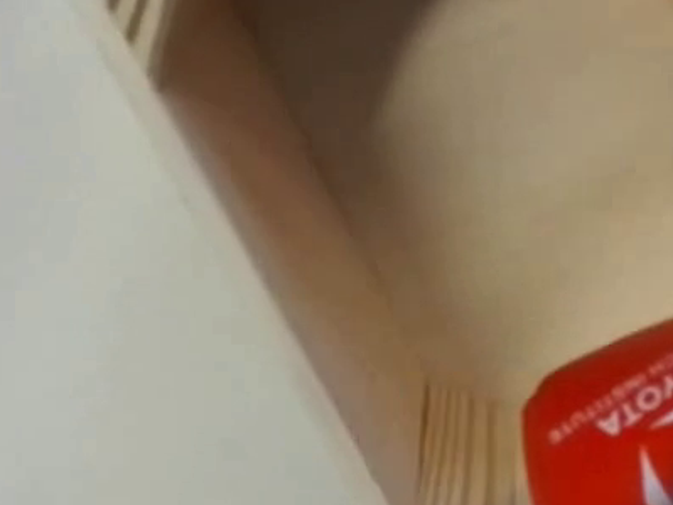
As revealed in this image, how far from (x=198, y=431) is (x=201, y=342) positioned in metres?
0.02

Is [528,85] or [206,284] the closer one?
[528,85]

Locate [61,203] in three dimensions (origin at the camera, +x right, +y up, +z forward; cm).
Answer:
(-5.6, 0.9, 26.9)

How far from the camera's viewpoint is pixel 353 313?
9.73 inches

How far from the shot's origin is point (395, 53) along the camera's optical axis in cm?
24.4

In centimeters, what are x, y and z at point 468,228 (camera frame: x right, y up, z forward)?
(2.8, 0.5, 25.9)

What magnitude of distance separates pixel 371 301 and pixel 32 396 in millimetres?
84

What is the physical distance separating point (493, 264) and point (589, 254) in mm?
20

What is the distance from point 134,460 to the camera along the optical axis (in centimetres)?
29.7

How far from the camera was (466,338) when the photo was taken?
0.27 metres

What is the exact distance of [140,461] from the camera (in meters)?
0.30

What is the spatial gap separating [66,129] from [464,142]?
8.0cm

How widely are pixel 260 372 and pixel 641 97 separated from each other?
104 millimetres

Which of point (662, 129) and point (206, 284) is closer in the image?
point (662, 129)

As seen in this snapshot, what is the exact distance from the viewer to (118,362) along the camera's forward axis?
0.935 ft

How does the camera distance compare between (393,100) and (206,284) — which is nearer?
(393,100)

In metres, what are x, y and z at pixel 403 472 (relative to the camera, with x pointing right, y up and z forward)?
(0.013, -0.041, 0.229)

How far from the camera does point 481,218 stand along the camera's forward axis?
0.26 meters

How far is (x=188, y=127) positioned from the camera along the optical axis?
194 mm

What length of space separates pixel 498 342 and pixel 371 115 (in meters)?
0.06

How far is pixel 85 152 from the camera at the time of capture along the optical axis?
263 mm
